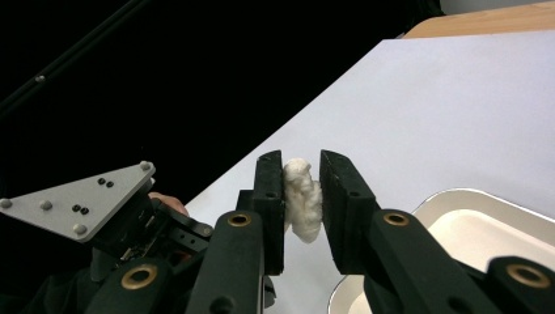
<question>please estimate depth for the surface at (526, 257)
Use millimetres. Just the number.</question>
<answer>173</answer>
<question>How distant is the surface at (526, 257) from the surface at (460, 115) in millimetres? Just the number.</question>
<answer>161</answer>
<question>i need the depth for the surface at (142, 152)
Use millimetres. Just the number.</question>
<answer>966</answer>
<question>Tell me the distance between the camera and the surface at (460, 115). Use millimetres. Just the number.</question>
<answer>291</answer>
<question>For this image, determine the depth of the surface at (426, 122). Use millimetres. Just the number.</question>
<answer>313</answer>
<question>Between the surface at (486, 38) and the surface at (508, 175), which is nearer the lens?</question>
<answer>surface at (508, 175)</answer>
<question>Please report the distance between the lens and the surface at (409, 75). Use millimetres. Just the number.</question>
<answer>403</answer>
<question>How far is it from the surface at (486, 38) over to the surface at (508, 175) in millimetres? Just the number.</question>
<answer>234</answer>
